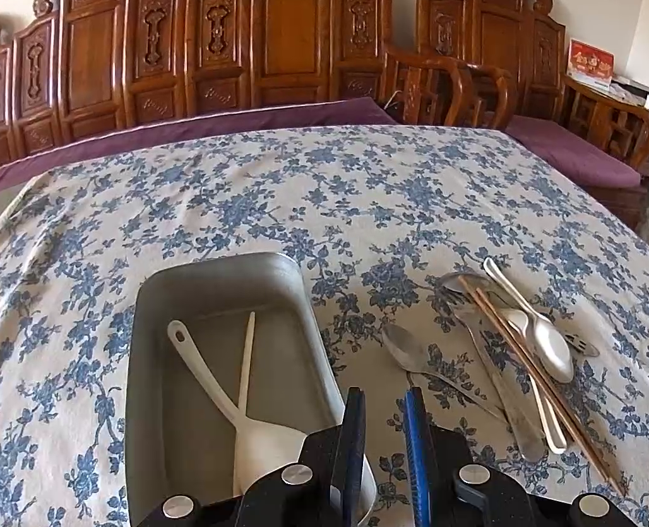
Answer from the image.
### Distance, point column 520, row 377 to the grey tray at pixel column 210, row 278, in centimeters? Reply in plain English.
Somewhere around 25.3cm.

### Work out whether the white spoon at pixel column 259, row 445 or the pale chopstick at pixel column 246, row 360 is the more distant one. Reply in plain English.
My answer is the pale chopstick.

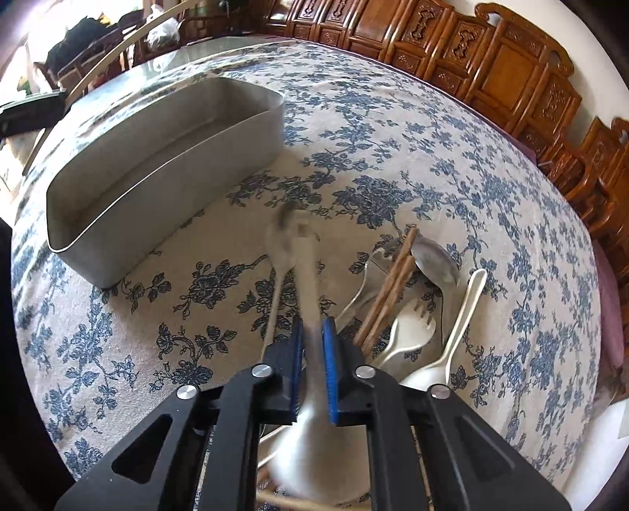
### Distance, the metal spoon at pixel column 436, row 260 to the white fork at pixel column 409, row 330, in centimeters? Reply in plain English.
Somewhere around 6.0cm.

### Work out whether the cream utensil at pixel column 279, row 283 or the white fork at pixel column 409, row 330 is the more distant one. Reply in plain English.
My answer is the cream utensil.

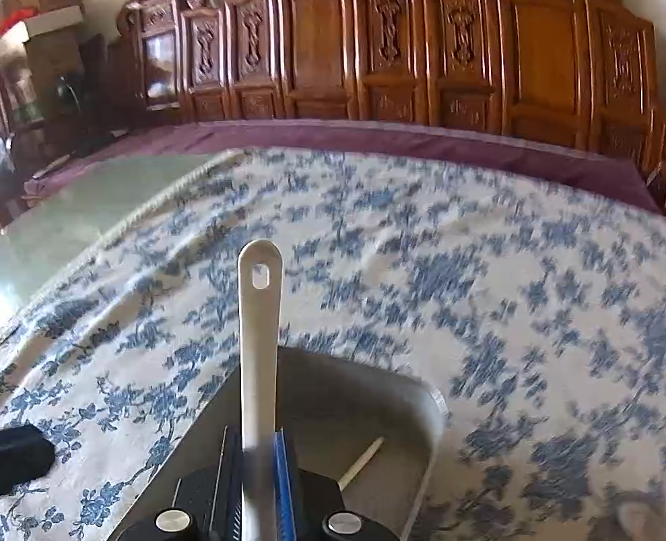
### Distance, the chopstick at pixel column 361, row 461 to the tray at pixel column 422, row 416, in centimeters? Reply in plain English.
Somewhere around 4.7cm.

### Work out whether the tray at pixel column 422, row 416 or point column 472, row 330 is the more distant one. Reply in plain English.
My answer is point column 472, row 330.

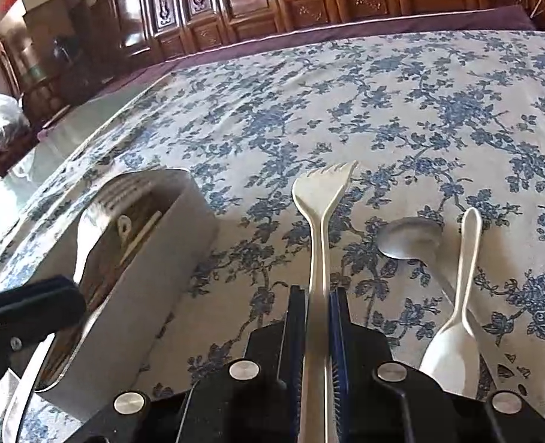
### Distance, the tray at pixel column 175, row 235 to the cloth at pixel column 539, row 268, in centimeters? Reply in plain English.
Somewhere around 24.7cm.

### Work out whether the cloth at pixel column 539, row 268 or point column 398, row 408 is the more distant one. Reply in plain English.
My answer is the cloth at pixel column 539, row 268.

